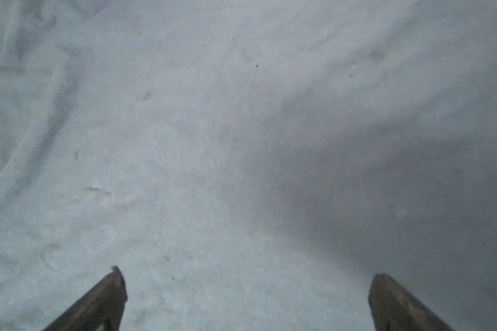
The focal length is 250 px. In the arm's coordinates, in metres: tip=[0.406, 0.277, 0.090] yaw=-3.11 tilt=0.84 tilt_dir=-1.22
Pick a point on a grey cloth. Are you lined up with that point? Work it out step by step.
Grey cloth: pixel (284, 106)
Spot straight below the gripper: (281, 261)
Error right in the image ≈ 0.007 m
Error up in the image ≈ 0.099 m
Image right, in the arm's axes = (cos(yaw), sin(yaw)) = (cos(-3.11), sin(-3.11)) = (-1.000, -0.032)
Image up, in the arm's axes = (-sin(yaw), cos(yaw)) = (0.032, -1.000)
Move = error right × image right + error up × image up = 0.007 × (-1.000, -0.032) + 0.099 × (0.032, -1.000) = (-0.004, -0.099) m
Goal = tip + move = (0.406, 0.277) + (-0.004, -0.099) = (0.402, 0.178) m
Distance to move = √((-0.004)² + (-0.099)²) = 0.099 m
Lined up (within 0.02 m)? 0.099 ≥ 0.02, so no
